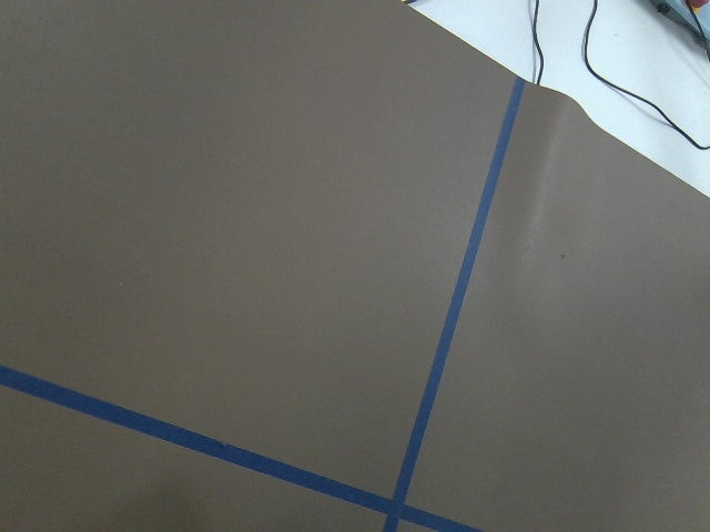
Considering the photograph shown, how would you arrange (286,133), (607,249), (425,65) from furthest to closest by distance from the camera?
(607,249) → (425,65) → (286,133)

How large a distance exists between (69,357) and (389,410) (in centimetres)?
21.8

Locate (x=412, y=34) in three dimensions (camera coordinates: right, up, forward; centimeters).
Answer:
(5.1, 20.8, 45.8)

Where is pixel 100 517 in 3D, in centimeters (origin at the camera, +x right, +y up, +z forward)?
(-15.1, -14.8, 30.5)

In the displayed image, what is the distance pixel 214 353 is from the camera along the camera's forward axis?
346 millimetres

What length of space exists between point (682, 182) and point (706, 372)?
0.201 meters

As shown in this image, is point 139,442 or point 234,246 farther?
point 234,246

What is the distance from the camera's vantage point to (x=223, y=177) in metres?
0.372

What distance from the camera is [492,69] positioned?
48.4 centimetres

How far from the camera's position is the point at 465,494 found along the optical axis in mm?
392

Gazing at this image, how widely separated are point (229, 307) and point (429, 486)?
0.650 feet

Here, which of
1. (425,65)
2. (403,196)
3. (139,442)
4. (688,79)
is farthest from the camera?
(688,79)

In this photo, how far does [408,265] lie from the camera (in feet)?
1.353

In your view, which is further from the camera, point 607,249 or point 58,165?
point 607,249

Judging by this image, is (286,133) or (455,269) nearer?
(286,133)

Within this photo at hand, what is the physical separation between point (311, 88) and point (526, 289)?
249 mm

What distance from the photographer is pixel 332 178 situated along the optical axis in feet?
1.321

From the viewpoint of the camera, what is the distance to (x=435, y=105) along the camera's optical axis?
45.2 centimetres

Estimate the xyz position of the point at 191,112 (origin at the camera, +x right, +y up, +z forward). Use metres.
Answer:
(-0.118, 0.113, 0.372)

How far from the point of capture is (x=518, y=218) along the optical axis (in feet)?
1.513

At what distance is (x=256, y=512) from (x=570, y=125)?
442 mm

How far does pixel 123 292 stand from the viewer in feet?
1.092

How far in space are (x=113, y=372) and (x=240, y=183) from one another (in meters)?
0.154
